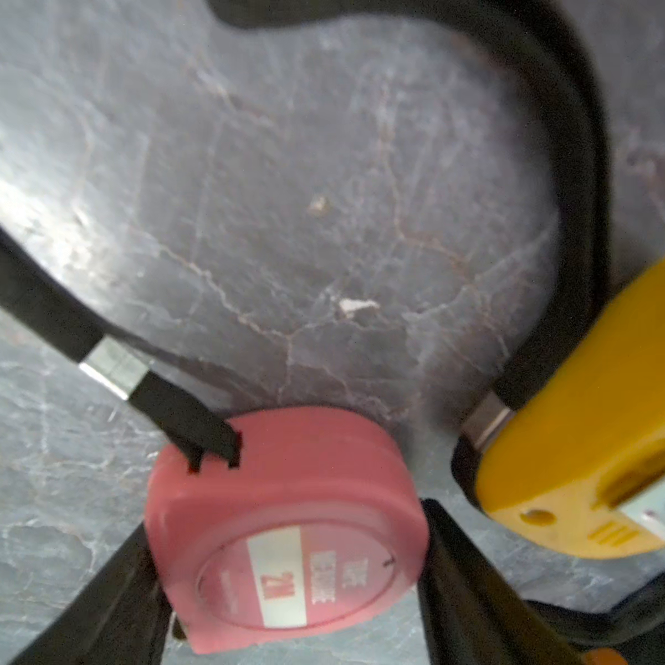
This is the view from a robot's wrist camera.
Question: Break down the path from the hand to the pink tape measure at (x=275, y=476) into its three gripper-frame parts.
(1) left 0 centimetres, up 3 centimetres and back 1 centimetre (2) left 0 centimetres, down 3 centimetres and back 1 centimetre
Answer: 1

